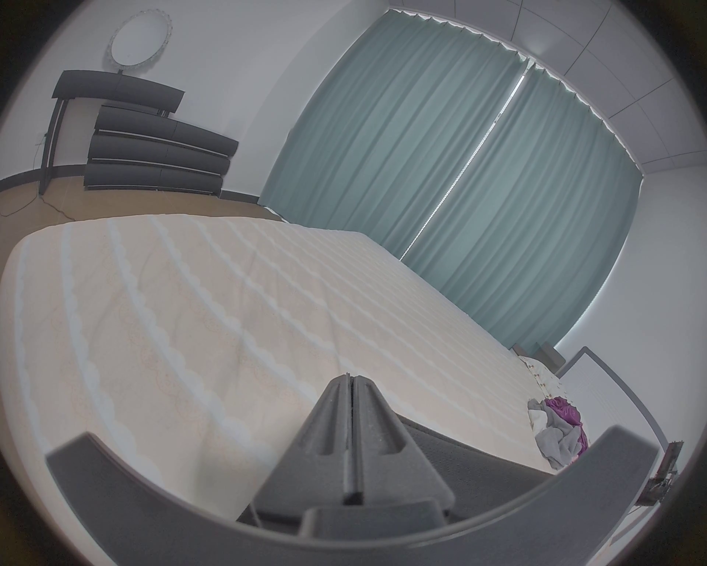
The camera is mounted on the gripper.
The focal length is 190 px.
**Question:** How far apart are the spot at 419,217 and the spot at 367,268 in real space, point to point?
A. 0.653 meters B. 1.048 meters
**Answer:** B

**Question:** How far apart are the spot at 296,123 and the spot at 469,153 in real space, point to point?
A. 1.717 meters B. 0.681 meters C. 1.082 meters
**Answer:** A

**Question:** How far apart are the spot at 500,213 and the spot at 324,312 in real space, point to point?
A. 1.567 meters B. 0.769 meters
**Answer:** A

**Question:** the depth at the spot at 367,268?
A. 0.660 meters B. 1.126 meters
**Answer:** A

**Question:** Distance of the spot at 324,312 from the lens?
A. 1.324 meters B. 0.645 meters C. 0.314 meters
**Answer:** C

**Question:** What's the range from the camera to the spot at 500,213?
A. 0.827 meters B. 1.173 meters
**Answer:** B

